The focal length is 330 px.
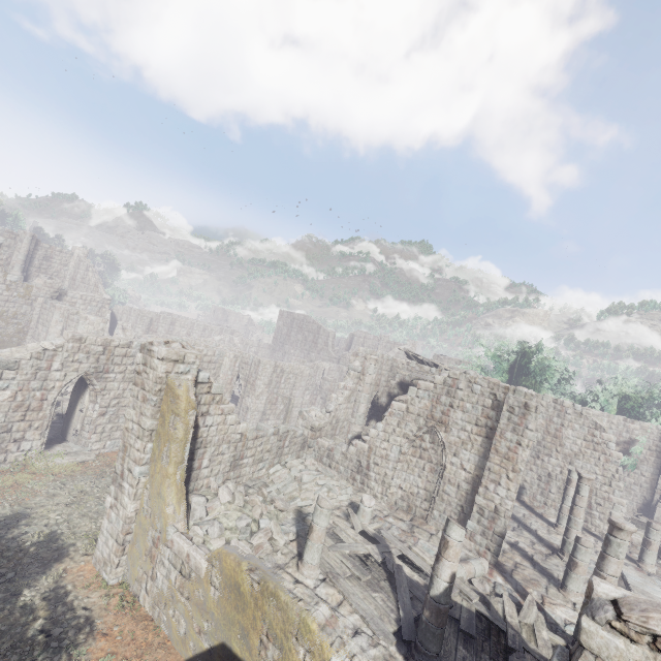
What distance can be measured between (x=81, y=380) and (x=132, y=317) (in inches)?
1076

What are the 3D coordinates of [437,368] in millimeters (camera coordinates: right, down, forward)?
(8935, 3151, 27625)

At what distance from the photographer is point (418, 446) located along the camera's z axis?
15.8 metres

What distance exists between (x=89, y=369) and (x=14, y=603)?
1043 cm

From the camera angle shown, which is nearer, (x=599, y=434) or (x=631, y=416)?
(x=599, y=434)

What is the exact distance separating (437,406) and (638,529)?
19.1 m

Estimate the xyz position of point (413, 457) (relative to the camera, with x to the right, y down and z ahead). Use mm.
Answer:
(3974, 6047, 15797)

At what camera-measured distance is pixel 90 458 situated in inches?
671

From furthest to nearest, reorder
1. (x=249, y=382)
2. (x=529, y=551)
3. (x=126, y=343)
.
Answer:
(x=249, y=382), (x=126, y=343), (x=529, y=551)

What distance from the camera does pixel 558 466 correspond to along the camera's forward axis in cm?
2064

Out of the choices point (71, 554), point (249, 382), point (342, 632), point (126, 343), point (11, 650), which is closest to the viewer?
point (342, 632)

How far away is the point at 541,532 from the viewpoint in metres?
17.3

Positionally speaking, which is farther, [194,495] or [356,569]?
[194,495]

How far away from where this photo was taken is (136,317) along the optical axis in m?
41.0

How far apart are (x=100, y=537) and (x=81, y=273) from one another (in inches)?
1473

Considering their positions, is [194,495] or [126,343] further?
[126,343]

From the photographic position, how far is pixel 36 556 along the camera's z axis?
10422 millimetres

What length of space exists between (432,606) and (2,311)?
3783 centimetres

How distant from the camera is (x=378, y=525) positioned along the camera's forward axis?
13422 millimetres

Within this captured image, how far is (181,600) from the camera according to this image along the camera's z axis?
8609mm

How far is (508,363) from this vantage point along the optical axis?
3441cm

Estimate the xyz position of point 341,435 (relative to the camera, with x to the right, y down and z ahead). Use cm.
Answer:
(70, 681, 2148)

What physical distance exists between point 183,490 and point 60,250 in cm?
4158
